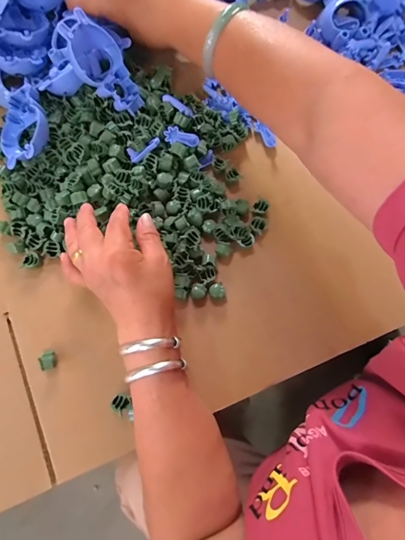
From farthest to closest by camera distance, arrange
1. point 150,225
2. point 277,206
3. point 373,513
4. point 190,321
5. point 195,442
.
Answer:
1. point 277,206
2. point 190,321
3. point 150,225
4. point 195,442
5. point 373,513

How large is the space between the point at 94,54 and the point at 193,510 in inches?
18.18

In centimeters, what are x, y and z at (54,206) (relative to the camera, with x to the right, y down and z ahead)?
(-16.1, -6.9, 35.9)

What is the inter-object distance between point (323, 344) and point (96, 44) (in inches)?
16.16

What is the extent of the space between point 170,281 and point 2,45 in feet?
1.193

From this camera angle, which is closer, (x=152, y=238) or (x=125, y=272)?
(x=125, y=272)

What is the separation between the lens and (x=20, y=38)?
1.222 feet

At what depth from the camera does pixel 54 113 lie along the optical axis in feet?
1.231

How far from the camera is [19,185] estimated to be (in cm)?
37.0

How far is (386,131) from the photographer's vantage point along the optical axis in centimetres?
23.6

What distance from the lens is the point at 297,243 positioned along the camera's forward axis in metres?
0.382

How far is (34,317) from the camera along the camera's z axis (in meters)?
0.350

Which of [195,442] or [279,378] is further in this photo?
[279,378]

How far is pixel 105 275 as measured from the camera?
26.8 cm

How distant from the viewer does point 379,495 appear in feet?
0.669

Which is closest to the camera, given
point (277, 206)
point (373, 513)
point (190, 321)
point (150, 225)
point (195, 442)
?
point (373, 513)

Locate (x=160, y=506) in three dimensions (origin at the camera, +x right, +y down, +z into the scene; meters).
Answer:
(-0.035, 0.196, 0.273)

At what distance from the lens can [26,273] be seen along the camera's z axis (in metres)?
0.361

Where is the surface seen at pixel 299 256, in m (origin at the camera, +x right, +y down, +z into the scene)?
(0.110, -0.016, 0.379)

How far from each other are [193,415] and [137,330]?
0.289 ft

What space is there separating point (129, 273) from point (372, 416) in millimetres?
221

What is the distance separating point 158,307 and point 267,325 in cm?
13.8

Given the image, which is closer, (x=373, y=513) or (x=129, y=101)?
(x=373, y=513)
